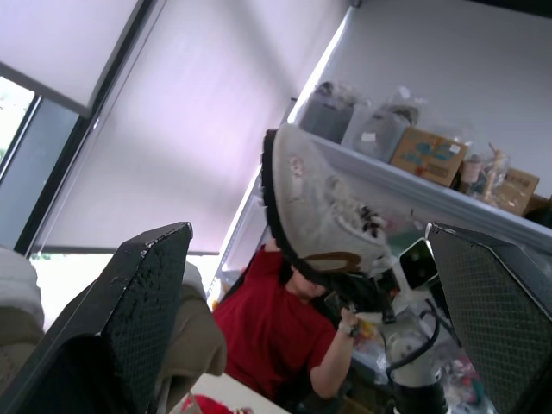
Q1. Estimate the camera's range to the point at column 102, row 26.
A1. I'd estimate 36.9in.

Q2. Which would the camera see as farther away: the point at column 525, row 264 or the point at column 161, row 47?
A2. That's the point at column 161, row 47.

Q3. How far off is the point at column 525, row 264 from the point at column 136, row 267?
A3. About 3.1in, straight-line.

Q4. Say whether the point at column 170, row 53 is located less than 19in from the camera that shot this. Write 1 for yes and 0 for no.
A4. 0

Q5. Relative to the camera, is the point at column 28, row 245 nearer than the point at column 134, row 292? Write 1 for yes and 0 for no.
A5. 0

